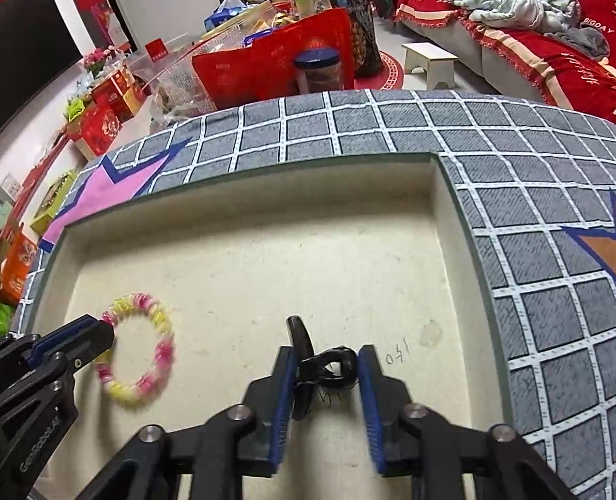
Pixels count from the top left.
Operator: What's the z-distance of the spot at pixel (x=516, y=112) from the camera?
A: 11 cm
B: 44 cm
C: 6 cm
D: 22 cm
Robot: D
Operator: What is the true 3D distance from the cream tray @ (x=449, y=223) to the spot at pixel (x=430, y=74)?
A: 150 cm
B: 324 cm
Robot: A
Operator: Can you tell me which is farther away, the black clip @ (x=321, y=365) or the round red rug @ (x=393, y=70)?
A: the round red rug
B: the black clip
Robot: A
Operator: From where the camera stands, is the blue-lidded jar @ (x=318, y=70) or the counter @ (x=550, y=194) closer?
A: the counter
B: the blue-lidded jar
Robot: A
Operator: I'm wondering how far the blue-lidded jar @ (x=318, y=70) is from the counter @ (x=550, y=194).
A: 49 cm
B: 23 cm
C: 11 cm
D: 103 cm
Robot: A
